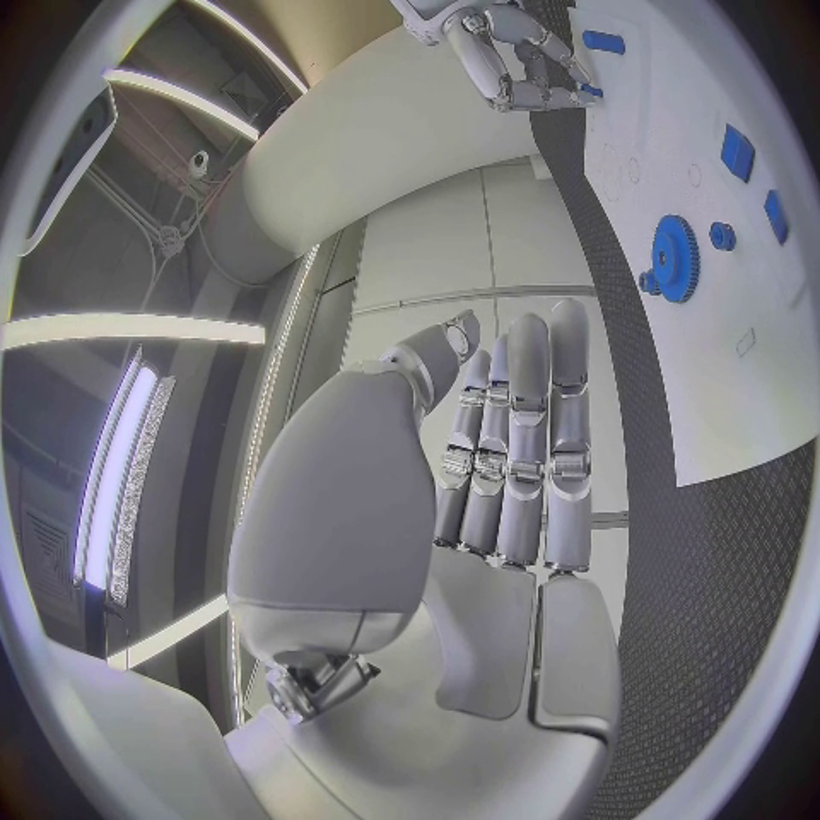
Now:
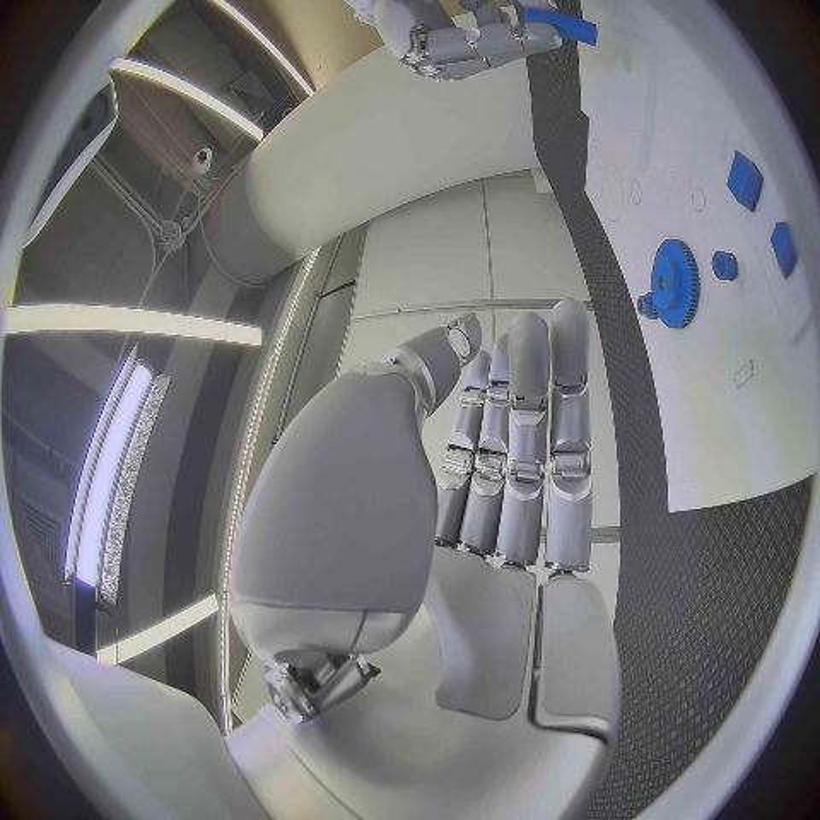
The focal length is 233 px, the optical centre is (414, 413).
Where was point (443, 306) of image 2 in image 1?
[444, 297]
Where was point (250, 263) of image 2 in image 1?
[250, 264]
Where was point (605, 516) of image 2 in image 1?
[610, 501]
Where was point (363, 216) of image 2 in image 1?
[361, 210]
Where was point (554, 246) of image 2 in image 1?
[554, 232]
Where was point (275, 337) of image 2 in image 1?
[278, 335]
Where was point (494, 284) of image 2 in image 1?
[496, 273]
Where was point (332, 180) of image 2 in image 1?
[329, 176]
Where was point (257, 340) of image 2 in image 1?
[260, 339]
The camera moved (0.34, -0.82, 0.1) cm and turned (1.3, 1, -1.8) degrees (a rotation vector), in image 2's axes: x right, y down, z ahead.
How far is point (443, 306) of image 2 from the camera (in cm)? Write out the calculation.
Same point in image 1: (444, 297)
Lens distortion: too large to triangulate
Depth by eye: about 109.0 cm
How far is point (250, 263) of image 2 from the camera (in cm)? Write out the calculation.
Same point in image 1: (250, 264)
Lens distortion: too large to triangulate
Depth by eye: about 141.0 cm
